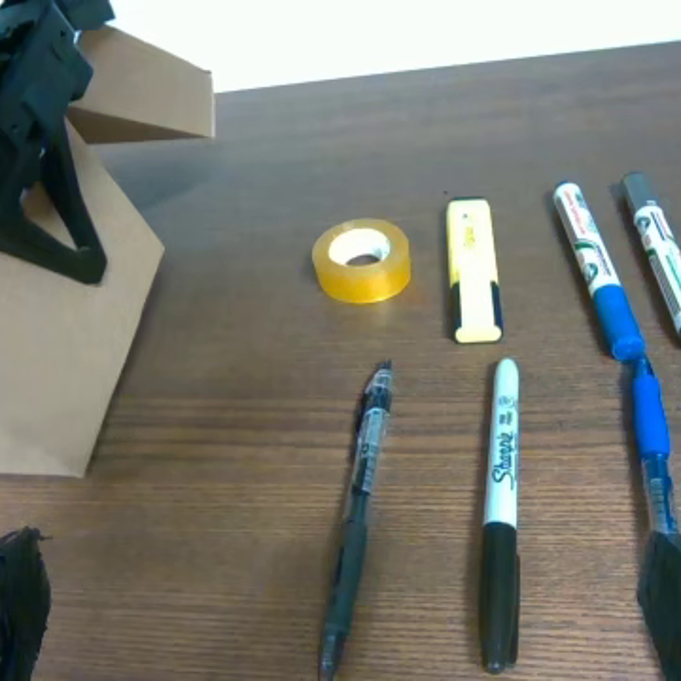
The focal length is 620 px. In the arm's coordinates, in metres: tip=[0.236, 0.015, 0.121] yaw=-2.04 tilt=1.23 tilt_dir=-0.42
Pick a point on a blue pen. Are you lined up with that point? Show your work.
Blue pen: at (623, 333)
Going straight down, the gripper lands: below the image
Error right in the image ≈ 0.109 m
Error up in the image ≈ 0.162 m
Image right, in the arm's axes = (cos(yaw), sin(yaw)) = (cos(-2.04), sin(-2.04)) = (-0.452, -0.892)
Image up, in the arm's axes = (-sin(yaw), cos(yaw)) = (0.892, -0.452)
Move = error right × image right + error up × image up = 0.109 × (-0.452, -0.892) + 0.162 × (0.892, -0.452) = (0.095, -0.170) m
New position = tip + move = (0.236, 0.015) + (0.095, -0.170) = (0.331, -0.155) m
Length of the move = √(0.095² + (-0.170)²) = 0.195 m
Lined up (within 0.02 m)? 0.195 ≥ 0.02, so no
